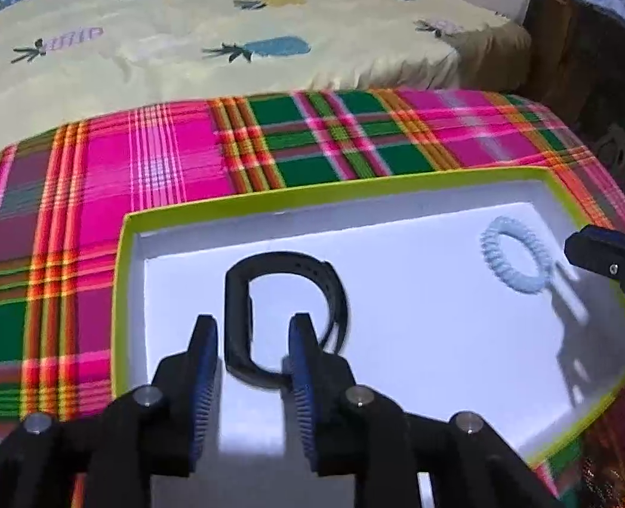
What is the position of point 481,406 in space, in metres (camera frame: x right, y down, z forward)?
(0.083, 0.073, 0.152)

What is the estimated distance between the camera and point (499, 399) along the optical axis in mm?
155

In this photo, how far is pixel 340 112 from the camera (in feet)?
0.902

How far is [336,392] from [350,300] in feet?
0.304

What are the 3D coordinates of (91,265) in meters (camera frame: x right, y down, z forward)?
(-0.114, 0.007, 0.166)

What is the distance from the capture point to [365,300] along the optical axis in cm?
17.8

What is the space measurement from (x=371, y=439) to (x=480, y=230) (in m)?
0.185

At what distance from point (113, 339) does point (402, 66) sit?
0.589m

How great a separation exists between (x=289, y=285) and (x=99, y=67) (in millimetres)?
501

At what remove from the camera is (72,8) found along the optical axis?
24.64 inches

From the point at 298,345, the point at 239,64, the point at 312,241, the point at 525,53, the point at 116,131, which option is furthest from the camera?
the point at 525,53

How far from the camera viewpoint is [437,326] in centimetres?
17.5

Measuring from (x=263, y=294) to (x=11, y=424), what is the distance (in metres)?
0.138

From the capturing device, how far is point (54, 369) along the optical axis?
13.1 cm

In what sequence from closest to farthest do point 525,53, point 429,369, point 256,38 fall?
point 429,369
point 256,38
point 525,53

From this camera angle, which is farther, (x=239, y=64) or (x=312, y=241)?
(x=239, y=64)

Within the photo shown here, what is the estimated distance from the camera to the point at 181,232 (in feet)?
0.554

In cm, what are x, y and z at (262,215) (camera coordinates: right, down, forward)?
(-2.4, -1.9, 17.8)

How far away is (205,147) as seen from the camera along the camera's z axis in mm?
231

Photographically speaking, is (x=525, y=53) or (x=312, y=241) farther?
(x=525, y=53)

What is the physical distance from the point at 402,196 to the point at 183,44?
504 mm

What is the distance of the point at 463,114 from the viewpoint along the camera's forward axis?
1.014 feet

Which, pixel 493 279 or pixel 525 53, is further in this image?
pixel 525 53
